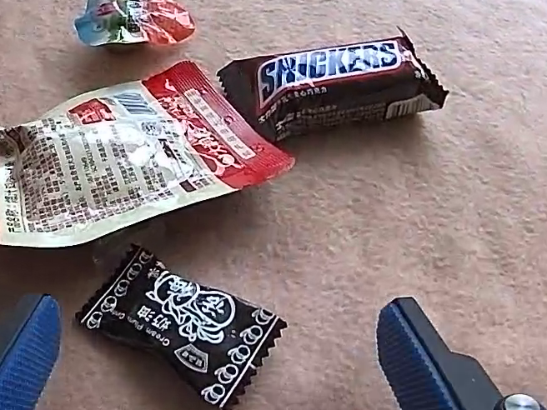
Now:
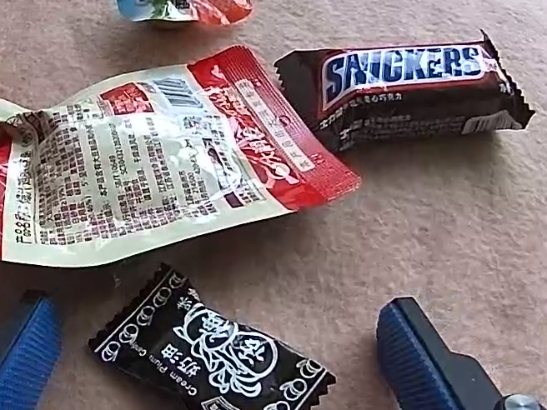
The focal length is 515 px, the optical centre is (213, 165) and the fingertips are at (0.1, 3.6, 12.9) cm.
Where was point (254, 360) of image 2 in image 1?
[215, 313]
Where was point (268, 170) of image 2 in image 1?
[216, 160]
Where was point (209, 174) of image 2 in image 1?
[166, 167]
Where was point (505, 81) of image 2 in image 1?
[420, 68]
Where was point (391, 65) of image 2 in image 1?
[316, 64]
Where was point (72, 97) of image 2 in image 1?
[45, 114]
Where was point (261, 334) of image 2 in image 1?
[220, 292]
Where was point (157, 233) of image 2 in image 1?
[125, 216]
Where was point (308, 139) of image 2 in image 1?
[250, 133]
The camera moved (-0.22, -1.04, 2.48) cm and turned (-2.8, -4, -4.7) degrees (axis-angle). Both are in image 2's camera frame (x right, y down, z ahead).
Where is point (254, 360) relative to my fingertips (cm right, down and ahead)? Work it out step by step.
Same point in image 1: (215, 313)
Lens distortion: too large to triangulate
Depth ≈ 10.6 cm
Right of the camera ≈ 0.9 cm
Down from the camera ≈ 4.2 cm
From the fingertips = (right, down, depth) - fingertips = (0.9, 4.2, 10.6) - (0.1, 3.6, 12.9) = (0.8, 0.6, -2.3) cm
Between the fingers? yes
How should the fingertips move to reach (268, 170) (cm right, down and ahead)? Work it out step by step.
Same point in image 1: (216, 160)
Lens distortion: small
Without the rotation = (216, 160) rotated by (2.8, 4, 4.7) degrees = (253, 137)
Disparity in y = 137 - 170 = -33 px
Pixels from centre = 137 - 165 = -28 px
Depth = (focal length · move down - pixels from centre · move ahead) / disparity = (515 · (-1.04) - (-28) · 2.48) / (-33) = (-535.6 - (-69.44)) / (-33) = -466.16 / (-33) = 14.1 cm
Right of the camera = (x - centre x) · depth / focal length = (268 - 213) · 14.1 / 515 = 1.5 cm
Down from the camera = (y - centre y) · depth / focal length = (170 - 165) · 14.1 / 515 = 0.1 cm
From the fingertips = (right, down, depth) - fingertips = (1.5, 0.1, 14.1) - (0.1, 3.6, 12.9) = (1.4, -3.5, 1.2) cm
Between the fingers? no
